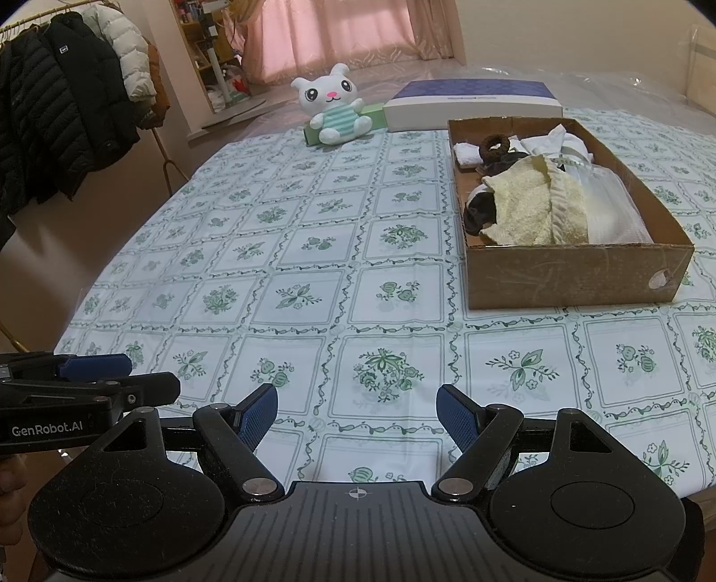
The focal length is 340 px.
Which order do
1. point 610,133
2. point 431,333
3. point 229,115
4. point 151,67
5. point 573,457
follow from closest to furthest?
1. point 573,457
2. point 431,333
3. point 610,133
4. point 151,67
5. point 229,115

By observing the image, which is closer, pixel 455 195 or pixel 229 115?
pixel 455 195

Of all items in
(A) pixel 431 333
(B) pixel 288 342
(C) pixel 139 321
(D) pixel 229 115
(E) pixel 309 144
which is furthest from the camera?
(D) pixel 229 115

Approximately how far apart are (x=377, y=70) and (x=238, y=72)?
1.013 m

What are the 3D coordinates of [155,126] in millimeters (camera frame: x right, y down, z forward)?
(-810, -733, 1026)

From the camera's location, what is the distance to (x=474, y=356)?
23.9 centimetres

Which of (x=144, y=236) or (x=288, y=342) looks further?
(x=144, y=236)

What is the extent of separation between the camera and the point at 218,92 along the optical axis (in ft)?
5.169

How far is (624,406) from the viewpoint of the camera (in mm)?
174

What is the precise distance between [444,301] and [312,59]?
222.6cm

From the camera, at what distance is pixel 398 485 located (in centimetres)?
6.3

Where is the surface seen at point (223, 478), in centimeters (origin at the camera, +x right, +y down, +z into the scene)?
(-3.2, 4.1, 6.9)

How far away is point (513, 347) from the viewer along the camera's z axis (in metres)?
0.235

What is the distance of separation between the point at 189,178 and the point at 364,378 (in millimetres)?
1854

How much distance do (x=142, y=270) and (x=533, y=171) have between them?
57.3 cm

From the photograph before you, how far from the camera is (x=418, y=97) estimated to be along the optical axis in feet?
1.918

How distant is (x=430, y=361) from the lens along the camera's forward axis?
0.247 metres

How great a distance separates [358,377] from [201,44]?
2.129 metres

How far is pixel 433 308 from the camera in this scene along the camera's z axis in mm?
283

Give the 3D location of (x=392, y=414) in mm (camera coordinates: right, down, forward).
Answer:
(25, 74, 228)

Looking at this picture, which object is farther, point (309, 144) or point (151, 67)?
point (151, 67)

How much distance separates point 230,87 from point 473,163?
2028 mm

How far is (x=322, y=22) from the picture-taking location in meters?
1.531
